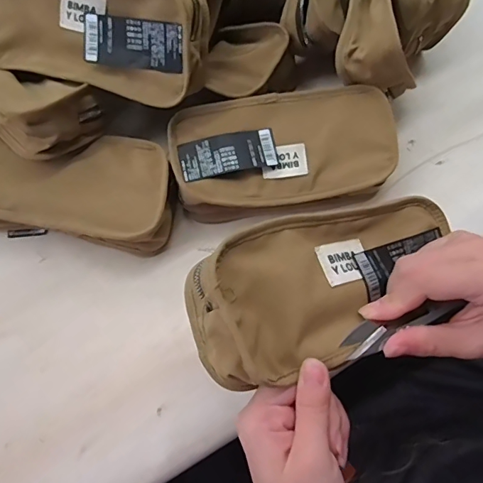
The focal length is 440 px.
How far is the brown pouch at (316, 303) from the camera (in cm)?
28.3
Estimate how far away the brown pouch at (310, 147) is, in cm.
38.9
